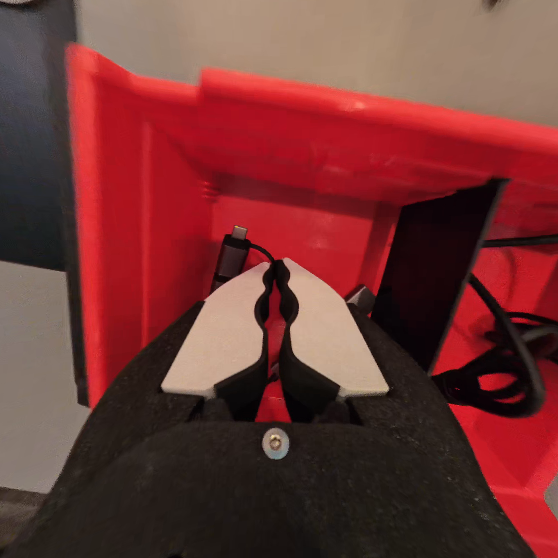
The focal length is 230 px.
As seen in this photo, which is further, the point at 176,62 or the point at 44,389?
the point at 44,389

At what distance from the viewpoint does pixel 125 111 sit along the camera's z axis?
7.7cm

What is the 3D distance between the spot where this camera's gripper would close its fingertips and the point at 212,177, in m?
0.074

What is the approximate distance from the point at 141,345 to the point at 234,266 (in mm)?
65

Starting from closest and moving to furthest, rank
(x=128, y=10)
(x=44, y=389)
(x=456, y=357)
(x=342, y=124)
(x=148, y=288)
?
(x=342, y=124) < (x=148, y=288) < (x=128, y=10) < (x=456, y=357) < (x=44, y=389)

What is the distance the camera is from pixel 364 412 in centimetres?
5.9

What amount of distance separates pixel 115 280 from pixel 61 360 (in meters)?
0.198

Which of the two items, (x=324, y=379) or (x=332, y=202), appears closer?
(x=324, y=379)

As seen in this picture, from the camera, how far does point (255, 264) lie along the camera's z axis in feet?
0.596

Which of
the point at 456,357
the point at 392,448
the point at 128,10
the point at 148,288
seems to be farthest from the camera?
the point at 456,357

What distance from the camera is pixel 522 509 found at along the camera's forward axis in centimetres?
16.5

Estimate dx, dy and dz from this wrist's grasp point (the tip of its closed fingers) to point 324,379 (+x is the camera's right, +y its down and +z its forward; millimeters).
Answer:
(14, 37, -78)

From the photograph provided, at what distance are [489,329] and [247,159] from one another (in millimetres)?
226

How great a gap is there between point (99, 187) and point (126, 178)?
13mm

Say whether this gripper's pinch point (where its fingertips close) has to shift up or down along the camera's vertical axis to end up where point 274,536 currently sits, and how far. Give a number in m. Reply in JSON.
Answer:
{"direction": "down", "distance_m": 0.050}

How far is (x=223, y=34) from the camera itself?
143 millimetres

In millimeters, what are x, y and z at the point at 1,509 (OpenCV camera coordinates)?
(-1670, 1390, 1410)

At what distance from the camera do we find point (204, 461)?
0.046 m

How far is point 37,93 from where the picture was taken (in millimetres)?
155

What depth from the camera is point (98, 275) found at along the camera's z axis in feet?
0.272

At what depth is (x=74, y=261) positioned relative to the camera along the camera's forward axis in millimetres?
188

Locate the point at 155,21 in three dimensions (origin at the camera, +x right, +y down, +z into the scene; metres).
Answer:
(-0.075, -0.157, 0.142)

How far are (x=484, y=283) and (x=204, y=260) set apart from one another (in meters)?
0.216

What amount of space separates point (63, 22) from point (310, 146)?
0.606ft

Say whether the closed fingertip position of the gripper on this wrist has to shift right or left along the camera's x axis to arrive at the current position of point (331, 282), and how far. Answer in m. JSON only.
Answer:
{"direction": "right", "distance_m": 0.043}

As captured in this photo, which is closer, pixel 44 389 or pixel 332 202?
pixel 332 202

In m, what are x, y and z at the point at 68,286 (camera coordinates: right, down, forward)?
(-0.175, 0.006, 0.194)
